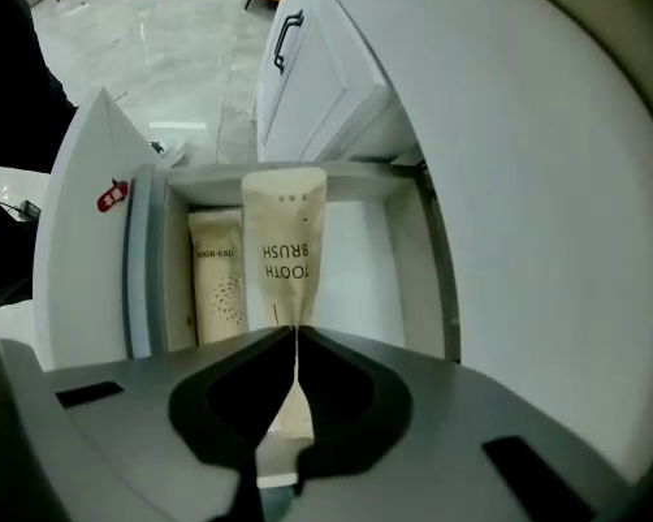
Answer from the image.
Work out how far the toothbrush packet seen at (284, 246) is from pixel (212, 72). 120.2 cm
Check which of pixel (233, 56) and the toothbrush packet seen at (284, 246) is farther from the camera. pixel (233, 56)
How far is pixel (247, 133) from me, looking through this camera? 68.1 cm
